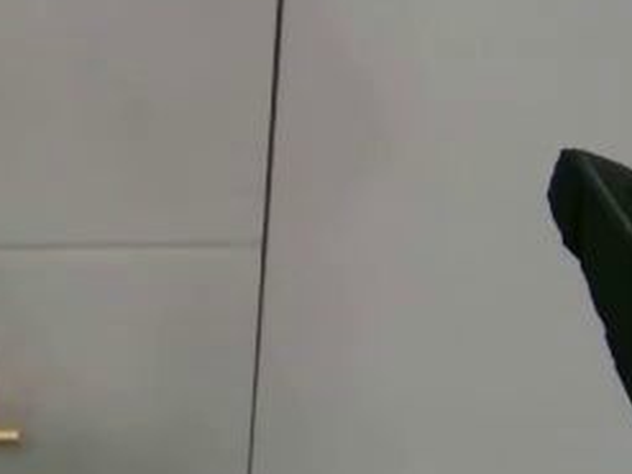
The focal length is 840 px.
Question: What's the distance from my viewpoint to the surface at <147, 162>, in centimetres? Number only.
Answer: 35.4

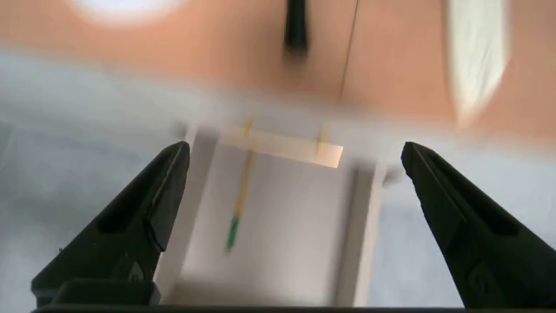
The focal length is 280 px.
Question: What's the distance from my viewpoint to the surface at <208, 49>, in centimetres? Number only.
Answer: 23.2

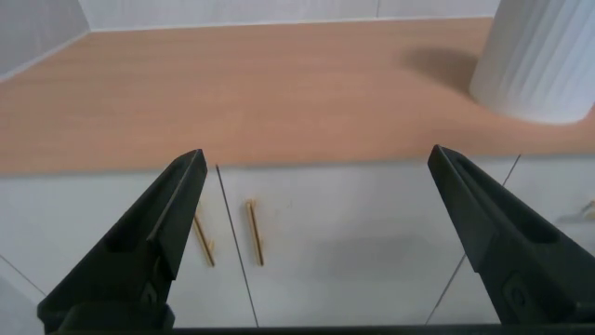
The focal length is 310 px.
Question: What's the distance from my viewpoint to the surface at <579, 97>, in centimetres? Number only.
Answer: 34.5

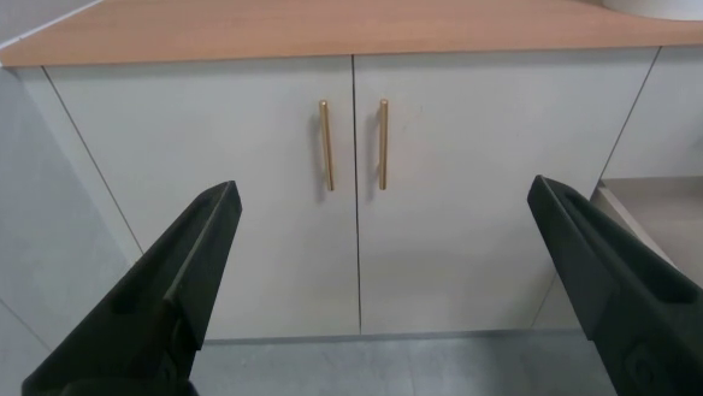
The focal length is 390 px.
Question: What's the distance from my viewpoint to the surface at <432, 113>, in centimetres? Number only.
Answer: 52.0

